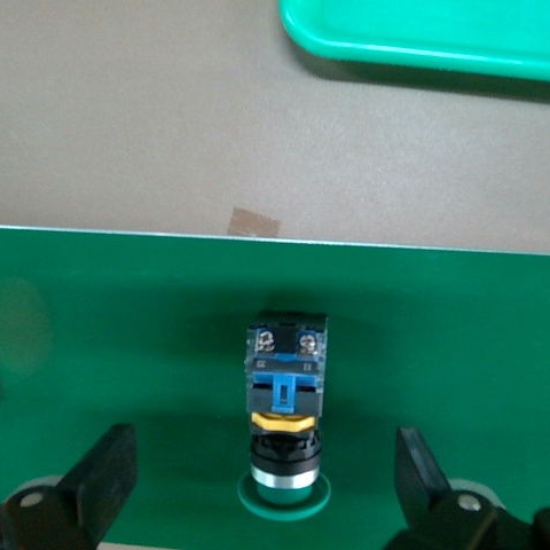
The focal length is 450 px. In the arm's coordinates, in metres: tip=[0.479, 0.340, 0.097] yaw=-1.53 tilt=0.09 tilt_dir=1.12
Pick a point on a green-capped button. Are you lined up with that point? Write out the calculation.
Green-capped button: pixel (284, 413)
Spot straight below the gripper: (269, 438)
Error right in the picture ≈ 0.006 m
Error up in the picture ≈ 0.012 m
Picture right, in the arm's axes = (cos(yaw), sin(yaw)) = (cos(-1.53), sin(-1.53)) = (0.041, -0.999)
Picture up, in the arm's axes = (-sin(yaw), cos(yaw)) = (0.999, 0.041)
Move = error right * picture right + error up * picture up = 0.006 * (0.041, -0.999) + 0.012 * (0.999, 0.041) = (0.012, -0.006) m
New position = tip + move = (0.479, 0.340) + (0.012, -0.006) = (0.491, 0.334) m
Length of the move = sqrt(0.012^2 + (-0.006)^2) = 0.013 m
Lined up (within 0.02 m)? 0.013 < 0.02, so yes
